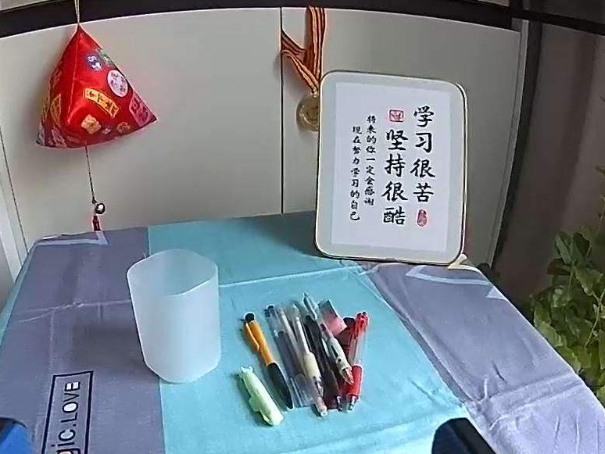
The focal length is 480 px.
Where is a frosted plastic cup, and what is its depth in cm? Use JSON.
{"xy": [177, 309], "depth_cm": 37.7}
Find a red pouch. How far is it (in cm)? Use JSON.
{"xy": [94, 105], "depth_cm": 65.1}
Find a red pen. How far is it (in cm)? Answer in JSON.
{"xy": [359, 323], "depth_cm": 46.8}
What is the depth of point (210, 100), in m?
0.795
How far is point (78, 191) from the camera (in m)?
0.850
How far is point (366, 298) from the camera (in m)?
0.518
